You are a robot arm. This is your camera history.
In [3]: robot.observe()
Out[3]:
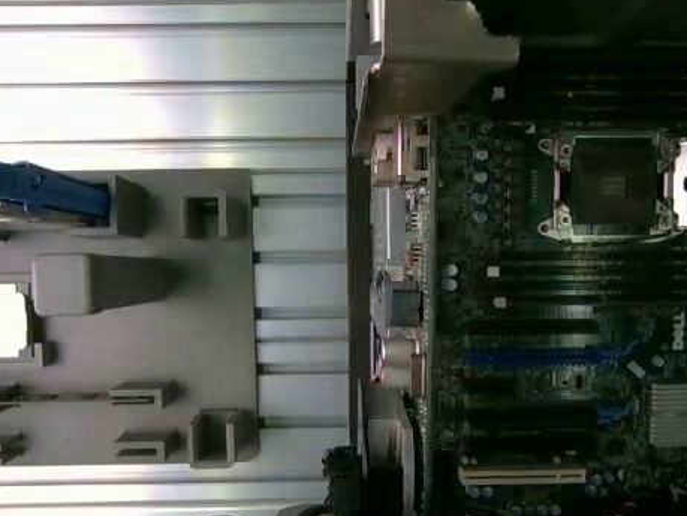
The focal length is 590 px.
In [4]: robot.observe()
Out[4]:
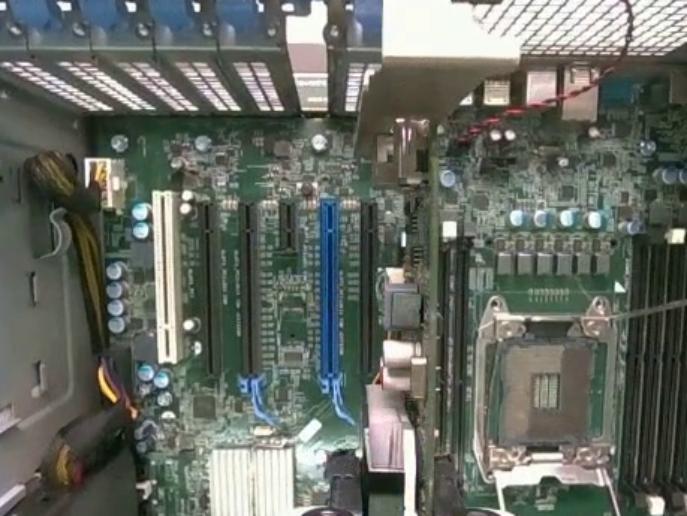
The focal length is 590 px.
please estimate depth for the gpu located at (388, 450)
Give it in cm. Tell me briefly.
It's roughly 13.0 cm from the lens.

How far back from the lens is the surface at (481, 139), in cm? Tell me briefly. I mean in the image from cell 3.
40.1 cm or so.

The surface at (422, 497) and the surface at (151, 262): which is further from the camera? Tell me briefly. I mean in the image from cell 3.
The more distant is the surface at (151, 262).

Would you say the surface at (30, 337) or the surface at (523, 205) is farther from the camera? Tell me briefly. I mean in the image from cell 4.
I think the surface at (523, 205).

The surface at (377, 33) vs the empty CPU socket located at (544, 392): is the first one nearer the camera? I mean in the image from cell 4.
Yes.

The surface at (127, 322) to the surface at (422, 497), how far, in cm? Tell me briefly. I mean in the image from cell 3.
I'd say 33.7 cm.

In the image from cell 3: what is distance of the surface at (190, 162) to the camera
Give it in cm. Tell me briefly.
Roughly 42.2 cm from the viewpoint.

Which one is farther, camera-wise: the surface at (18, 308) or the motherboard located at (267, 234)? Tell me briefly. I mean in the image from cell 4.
Farther: the motherboard located at (267, 234)

